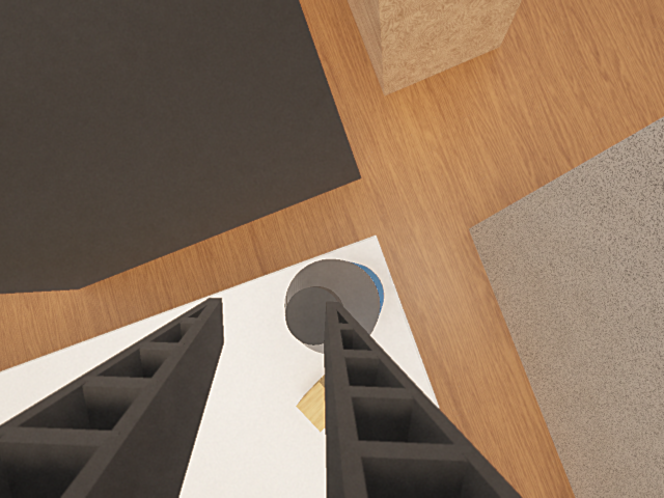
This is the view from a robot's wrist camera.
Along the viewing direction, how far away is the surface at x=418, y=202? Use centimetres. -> Roughly 131.7 centimetres
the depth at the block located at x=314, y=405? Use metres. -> Roughly 0.374 metres
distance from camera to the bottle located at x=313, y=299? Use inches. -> Roughly 8.3 inches
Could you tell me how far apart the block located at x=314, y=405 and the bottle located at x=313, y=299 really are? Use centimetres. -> Roughly 20.0 centimetres
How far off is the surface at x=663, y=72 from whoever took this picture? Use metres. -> Roughly 1.235 metres
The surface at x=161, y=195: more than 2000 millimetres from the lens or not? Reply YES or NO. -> NO
